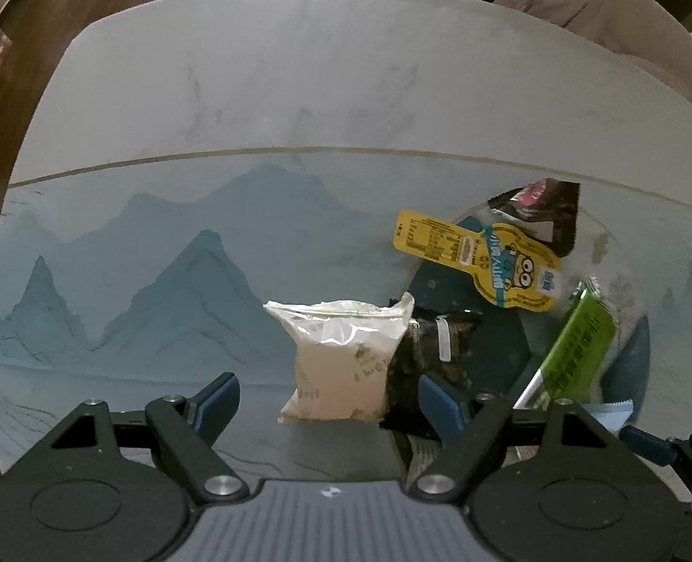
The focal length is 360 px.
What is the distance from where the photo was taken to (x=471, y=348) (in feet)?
0.708

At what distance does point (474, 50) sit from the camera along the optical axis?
0.810ft

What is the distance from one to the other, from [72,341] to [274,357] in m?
0.143

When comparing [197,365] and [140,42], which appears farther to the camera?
[140,42]

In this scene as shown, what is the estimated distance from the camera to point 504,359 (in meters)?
0.217

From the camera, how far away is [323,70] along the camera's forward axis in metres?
0.229

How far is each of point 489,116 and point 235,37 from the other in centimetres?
20.4

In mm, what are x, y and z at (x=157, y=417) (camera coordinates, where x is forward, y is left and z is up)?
(82, 50, -36)

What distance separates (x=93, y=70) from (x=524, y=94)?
0.364 m

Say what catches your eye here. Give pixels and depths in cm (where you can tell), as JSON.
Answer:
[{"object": "brownish upholstered seat", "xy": [624, 22]}, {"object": "white packet", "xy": [344, 356], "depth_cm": 15.9}, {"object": "mountain-print table", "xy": [150, 259], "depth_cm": 20.2}]

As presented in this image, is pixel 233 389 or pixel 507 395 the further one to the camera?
pixel 507 395

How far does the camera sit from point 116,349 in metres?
0.193

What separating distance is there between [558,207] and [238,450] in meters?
0.244

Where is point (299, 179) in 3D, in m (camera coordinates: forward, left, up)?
(0.218, 0.028, 0.063)

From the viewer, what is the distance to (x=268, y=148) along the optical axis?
21.8cm

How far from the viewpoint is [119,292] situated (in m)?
0.198

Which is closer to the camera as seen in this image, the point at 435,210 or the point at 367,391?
the point at 367,391

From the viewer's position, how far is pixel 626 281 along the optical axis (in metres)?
0.237
